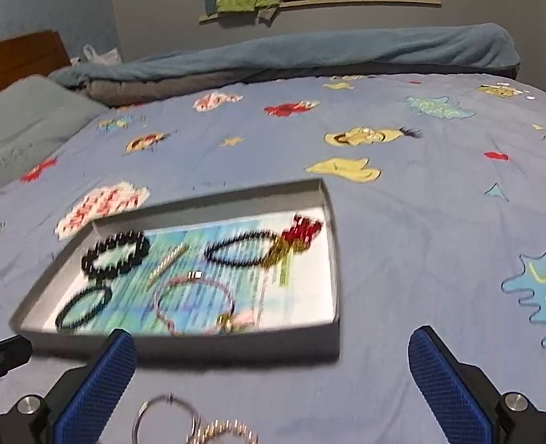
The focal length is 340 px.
What distance separates the red charm near column 304, row 231 from the camera? Answer in inches. No need to be exact. -> 13
What depth does the camera see the grey tray near column 329, row 347 at? Answer in inches. No need to be exact. -> 8
Work out how much farther the grey pillow near column 8, row 136 lies from the camera than the spot at pixel column 336, row 411 does. Answer in inches. No need to be exact. -> 24
Distance of the spot at pixel column 412, row 44 from the lens? Answer in inches. No need to be exact. -> 38
